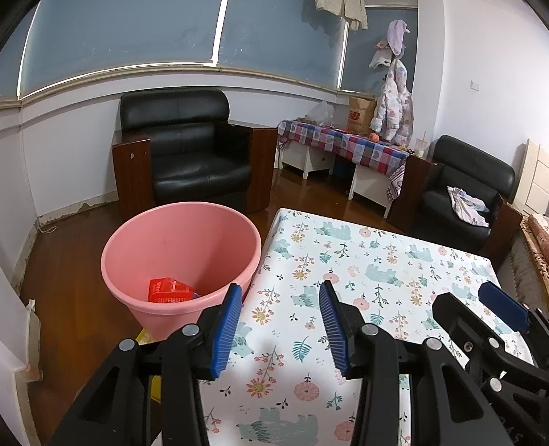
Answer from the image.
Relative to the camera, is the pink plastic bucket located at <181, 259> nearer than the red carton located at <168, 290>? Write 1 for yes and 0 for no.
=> 0
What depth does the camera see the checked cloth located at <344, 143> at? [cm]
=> The camera's distance to the checked cloth located at <344, 143> comes out to 162.9 cm.
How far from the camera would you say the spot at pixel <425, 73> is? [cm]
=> The scene depth at the spot at pixel <425, 73> is 132.5 cm.
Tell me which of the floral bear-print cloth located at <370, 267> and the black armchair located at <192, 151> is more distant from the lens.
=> Of the floral bear-print cloth located at <370, 267> and the black armchair located at <192, 151>, the more distant from the viewpoint is the black armchair.
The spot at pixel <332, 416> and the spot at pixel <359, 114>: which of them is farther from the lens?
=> Between the spot at pixel <359, 114> and the spot at pixel <332, 416>, the one that lies farther from the camera is the spot at pixel <359, 114>.
